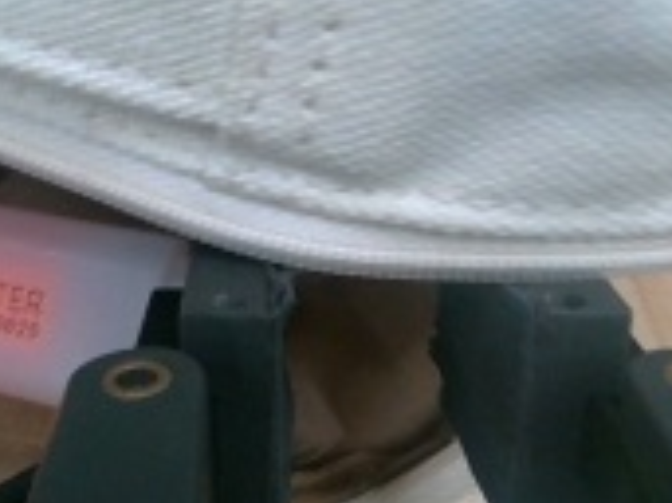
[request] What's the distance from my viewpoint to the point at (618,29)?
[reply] 3.1 inches.
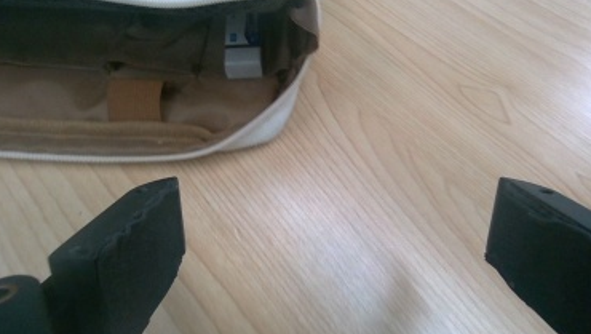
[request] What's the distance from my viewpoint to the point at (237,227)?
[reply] 5.8 inches.
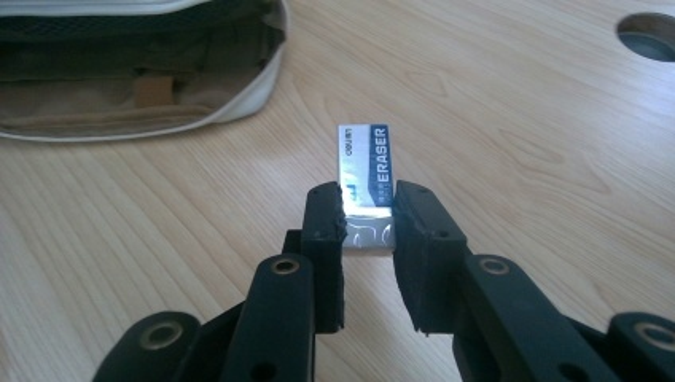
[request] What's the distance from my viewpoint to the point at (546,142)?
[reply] 7.5 inches.
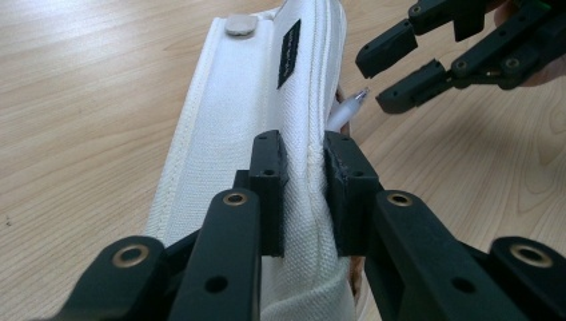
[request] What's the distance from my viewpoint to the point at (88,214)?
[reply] 6.3 inches.
